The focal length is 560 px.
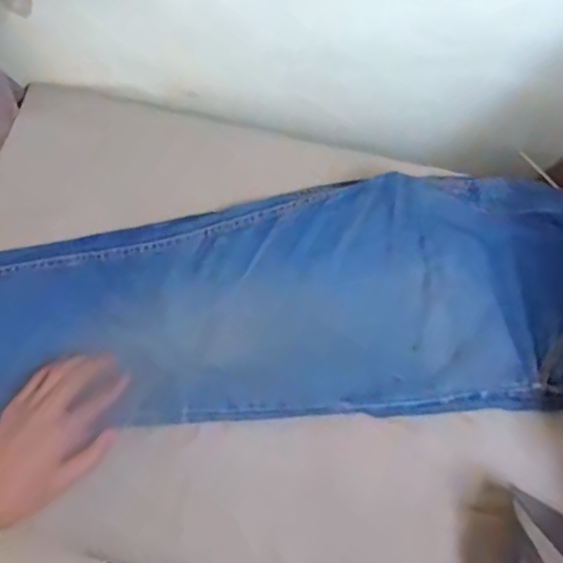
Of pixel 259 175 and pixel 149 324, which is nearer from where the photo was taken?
pixel 149 324

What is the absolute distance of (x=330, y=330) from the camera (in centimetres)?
64.6

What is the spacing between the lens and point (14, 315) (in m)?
0.62

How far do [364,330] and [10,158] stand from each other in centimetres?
50.8

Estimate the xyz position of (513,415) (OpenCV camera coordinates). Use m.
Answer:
(0.235, 0.125, 0.645)

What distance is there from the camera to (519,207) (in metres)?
0.65

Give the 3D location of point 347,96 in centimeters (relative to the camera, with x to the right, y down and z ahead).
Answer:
(8.4, -23.7, 68.9)

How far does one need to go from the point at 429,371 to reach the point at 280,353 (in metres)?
0.15

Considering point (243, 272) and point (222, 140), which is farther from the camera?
point (222, 140)

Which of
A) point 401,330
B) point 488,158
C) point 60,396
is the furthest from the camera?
point 488,158

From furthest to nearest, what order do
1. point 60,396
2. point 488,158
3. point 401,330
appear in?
point 488,158
point 401,330
point 60,396

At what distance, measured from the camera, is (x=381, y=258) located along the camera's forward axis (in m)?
0.65

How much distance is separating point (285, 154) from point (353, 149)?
0.10 metres

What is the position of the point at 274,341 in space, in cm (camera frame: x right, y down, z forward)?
(-0.9, 5.6, 64.4)

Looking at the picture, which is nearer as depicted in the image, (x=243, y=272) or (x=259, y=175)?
(x=243, y=272)

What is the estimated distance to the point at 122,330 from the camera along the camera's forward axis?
633mm

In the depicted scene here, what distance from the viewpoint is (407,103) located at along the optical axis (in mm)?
682

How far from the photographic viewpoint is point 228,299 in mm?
648

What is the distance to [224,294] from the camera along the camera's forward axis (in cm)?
64.8

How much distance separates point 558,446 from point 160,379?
0.40 meters

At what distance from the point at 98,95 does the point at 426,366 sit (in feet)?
1.69

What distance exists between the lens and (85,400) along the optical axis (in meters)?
0.59

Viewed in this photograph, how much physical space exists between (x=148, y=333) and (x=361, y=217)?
26.8 centimetres
